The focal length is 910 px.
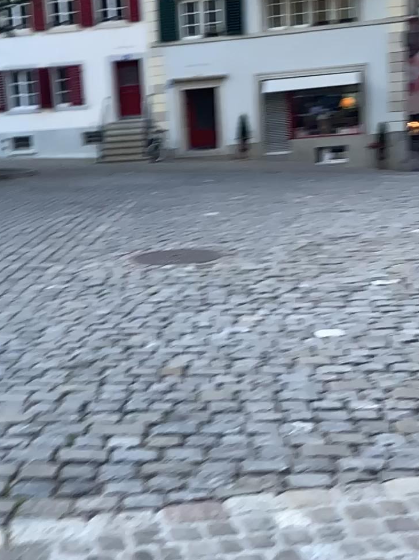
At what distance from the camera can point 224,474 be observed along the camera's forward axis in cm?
327

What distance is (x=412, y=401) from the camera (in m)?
3.97

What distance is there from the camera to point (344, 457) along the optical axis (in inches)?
134

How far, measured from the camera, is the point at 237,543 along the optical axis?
108 inches

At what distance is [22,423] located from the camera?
3.84 m

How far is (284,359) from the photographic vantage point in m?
4.65

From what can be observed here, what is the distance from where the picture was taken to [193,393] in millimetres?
4181

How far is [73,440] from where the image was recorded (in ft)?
11.9
